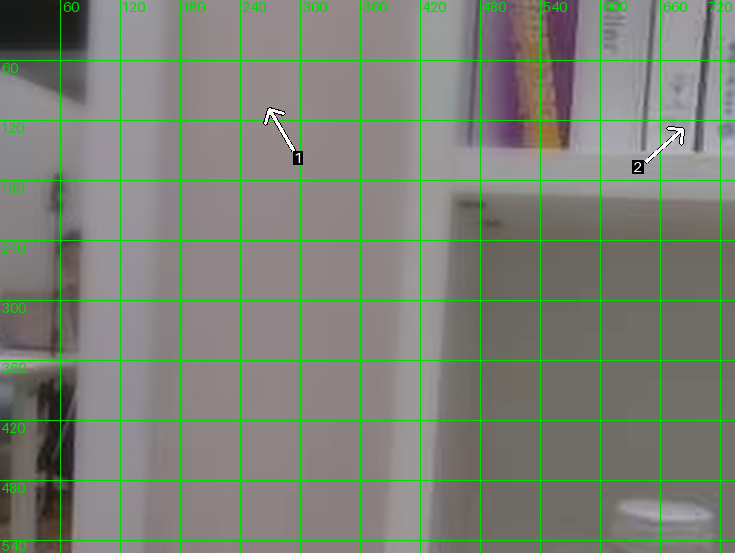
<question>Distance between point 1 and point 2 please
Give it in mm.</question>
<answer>309 mm</answer>
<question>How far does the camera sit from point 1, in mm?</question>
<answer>731 mm</answer>
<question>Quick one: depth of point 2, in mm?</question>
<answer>496 mm</answer>
